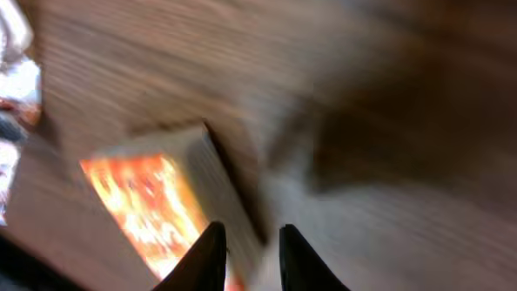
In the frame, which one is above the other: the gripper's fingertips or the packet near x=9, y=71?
the packet near x=9, y=71

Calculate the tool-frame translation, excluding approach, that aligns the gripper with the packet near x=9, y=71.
left: 11.1 cm, up: 4.4 cm

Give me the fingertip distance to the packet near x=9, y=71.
13.1 cm

